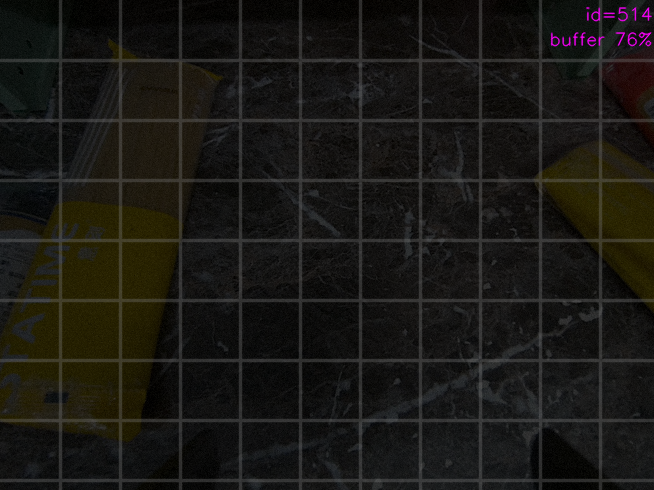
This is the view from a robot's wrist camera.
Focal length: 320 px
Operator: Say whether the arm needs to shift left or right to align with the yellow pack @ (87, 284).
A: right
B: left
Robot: B: left
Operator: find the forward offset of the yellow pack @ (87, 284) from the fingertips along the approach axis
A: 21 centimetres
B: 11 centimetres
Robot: B: 11 centimetres
